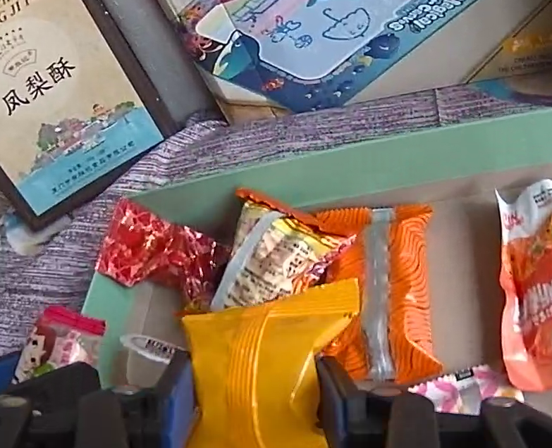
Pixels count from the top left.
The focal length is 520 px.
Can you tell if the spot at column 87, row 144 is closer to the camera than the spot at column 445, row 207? no
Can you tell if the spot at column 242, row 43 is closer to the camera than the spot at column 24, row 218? yes
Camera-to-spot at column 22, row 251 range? About 46 centimetres.
